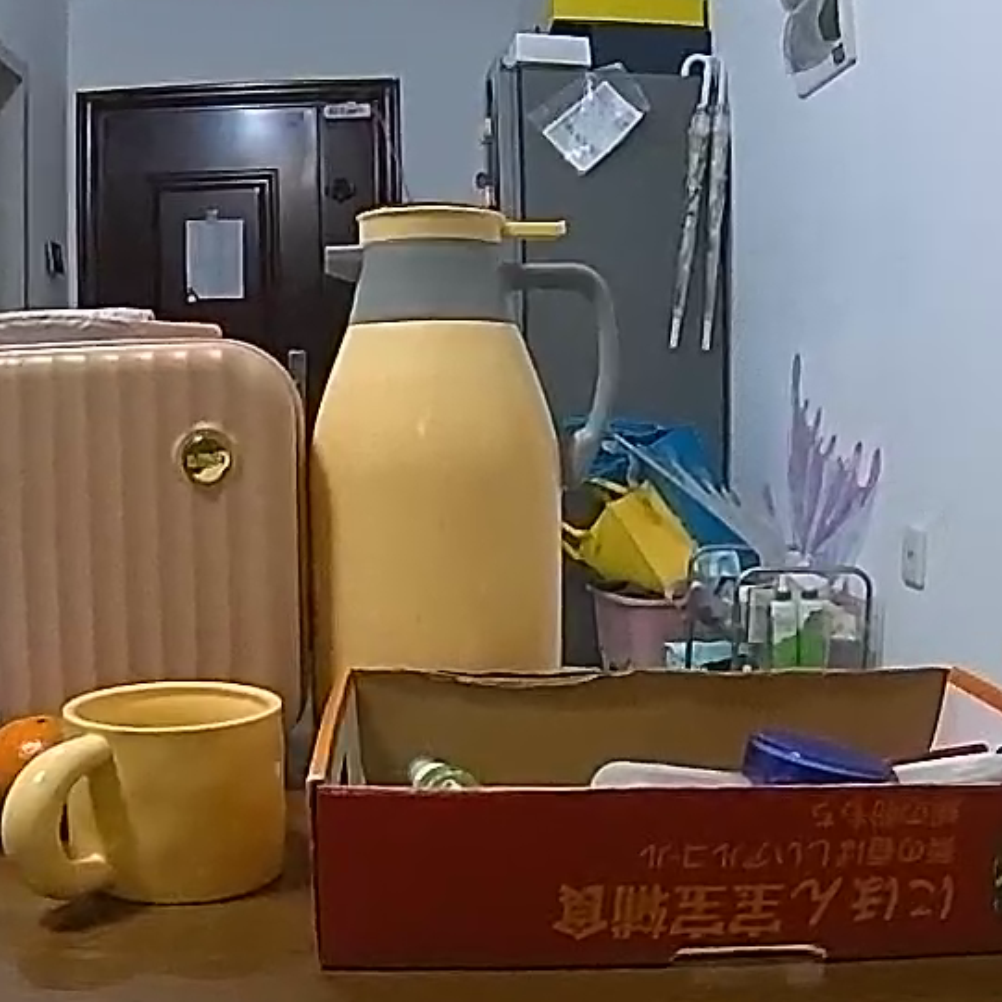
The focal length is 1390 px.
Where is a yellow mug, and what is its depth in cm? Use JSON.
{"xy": [165, 788], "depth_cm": 55.9}
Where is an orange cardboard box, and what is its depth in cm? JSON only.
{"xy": [725, 895], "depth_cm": 48.1}
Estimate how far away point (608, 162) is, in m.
3.09
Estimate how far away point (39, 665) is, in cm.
72.0
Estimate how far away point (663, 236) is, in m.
3.12
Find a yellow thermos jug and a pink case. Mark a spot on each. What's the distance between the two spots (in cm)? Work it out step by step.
Yellow thermos jug: at (441, 458), depth ≈ 70.5 cm
Pink case: at (19, 528), depth ≈ 70.5 cm
Offset in the image plane ≈ 22.1 cm
Depth offset = 70.5 - 70.5 = 0.0 cm
Total distance = √(offset in the image plane² + depth offset²) = √(22.1² + 0.0²) = 22.1 cm
